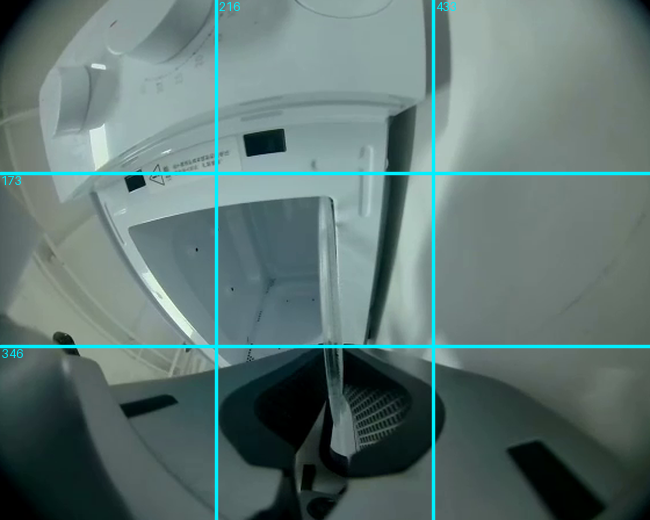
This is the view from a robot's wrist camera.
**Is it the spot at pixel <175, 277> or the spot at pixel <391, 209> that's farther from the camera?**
The spot at pixel <175, 277>

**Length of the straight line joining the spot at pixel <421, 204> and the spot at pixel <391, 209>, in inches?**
Approx. 1.4 inches

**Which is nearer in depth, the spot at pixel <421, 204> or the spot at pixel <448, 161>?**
The spot at pixel <448, 161>

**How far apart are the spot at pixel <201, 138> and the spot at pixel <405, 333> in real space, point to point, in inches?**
Approx. 7.5 inches

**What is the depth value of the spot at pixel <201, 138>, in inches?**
Approx. 2.9 inches

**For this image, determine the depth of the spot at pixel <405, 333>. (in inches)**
Approx. 5.1 inches

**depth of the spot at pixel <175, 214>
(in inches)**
Approx. 3.9 inches

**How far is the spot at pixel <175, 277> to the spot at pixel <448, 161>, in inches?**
Approx. 9.8 inches

